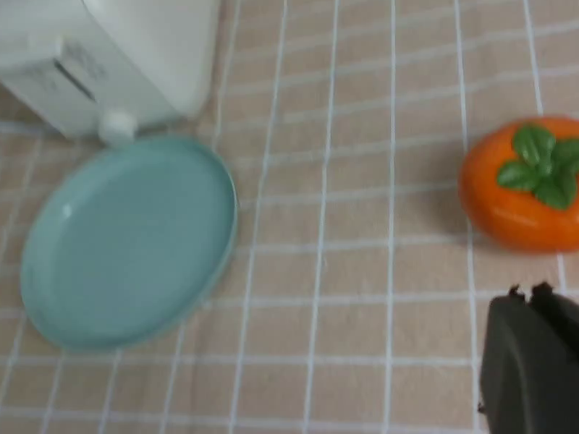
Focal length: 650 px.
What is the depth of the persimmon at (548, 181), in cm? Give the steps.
Physical size ≈ 7.3 cm
Edges: (548, 117), (548, 252)
Apparent size = 252 − 117 = 135 px
Distance from the camera = focal length × physical size / apparent size = 650 × 7.3 / 135 = 35.1 cm
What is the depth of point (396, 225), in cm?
42.8
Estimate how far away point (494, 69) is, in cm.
45.8
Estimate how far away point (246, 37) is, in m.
0.584
